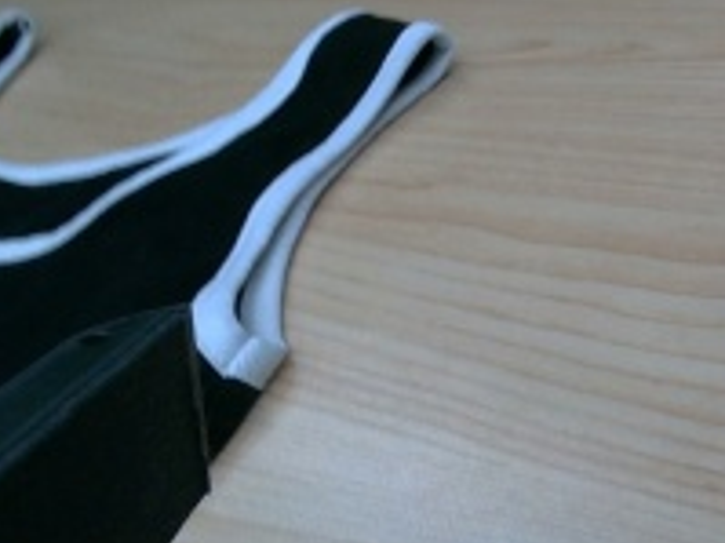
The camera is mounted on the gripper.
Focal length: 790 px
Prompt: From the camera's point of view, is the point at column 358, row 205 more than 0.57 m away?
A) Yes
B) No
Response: B

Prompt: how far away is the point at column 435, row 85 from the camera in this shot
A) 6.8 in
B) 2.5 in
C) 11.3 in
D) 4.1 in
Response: C

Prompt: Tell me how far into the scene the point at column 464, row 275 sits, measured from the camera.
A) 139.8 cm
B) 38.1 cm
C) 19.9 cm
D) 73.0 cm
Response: C

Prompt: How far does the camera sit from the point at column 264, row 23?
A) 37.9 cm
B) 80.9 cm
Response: A

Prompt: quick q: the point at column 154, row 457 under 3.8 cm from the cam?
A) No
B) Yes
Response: A

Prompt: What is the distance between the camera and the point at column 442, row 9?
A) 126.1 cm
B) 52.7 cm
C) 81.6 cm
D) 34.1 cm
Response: D

